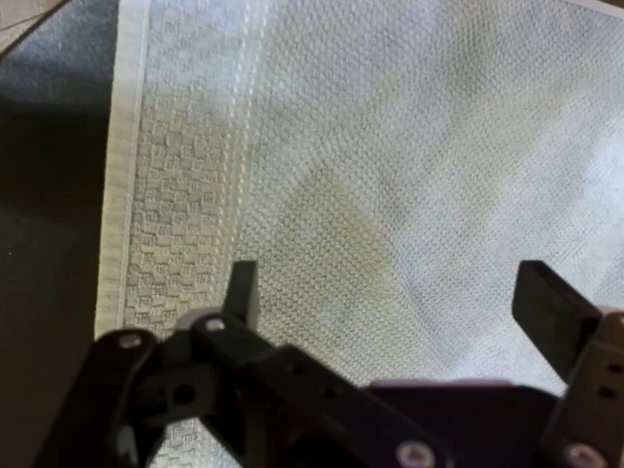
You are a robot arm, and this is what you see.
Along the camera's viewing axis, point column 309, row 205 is 27 cm out.
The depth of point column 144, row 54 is 21 cm.
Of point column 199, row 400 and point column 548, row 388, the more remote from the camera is point column 548, row 388.
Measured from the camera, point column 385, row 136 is 28 cm away.
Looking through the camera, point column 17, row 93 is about 19 cm away.
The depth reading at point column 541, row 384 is 44 cm.
